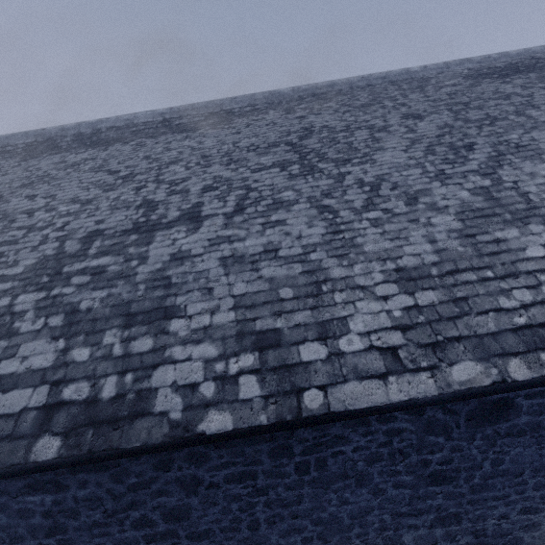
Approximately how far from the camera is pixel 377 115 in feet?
25.6

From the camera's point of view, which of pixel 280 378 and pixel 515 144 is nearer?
pixel 280 378

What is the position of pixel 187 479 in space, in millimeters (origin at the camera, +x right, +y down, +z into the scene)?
(-1055, 2595, 3838)

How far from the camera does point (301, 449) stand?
3782 mm

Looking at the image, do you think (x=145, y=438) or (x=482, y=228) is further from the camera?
(x=482, y=228)

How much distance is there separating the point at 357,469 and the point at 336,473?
26 centimetres

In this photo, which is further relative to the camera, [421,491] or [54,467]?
[421,491]

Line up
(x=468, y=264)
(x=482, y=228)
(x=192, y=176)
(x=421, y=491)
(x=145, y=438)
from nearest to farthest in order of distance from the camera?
(x=145, y=438) → (x=421, y=491) → (x=468, y=264) → (x=482, y=228) → (x=192, y=176)

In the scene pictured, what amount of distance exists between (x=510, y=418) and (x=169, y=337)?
4610 mm

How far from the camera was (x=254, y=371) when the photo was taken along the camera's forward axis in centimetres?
396

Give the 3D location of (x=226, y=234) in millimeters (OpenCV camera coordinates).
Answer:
(-827, -692, 5636)

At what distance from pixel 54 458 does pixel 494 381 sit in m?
5.19

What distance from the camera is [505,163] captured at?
589 centimetres

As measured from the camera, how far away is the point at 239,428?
352cm

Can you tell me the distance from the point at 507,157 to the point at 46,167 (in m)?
10.9

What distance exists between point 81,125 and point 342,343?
998 cm

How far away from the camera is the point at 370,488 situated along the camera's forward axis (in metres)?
3.85

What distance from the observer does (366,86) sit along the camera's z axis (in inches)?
356

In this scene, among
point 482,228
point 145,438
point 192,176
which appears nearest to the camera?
point 145,438

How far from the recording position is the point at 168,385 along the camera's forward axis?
3.98 meters

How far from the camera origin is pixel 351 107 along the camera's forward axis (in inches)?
328

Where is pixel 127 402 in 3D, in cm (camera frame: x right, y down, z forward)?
(-183, 164, 392)

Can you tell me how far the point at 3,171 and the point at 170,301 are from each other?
297 inches
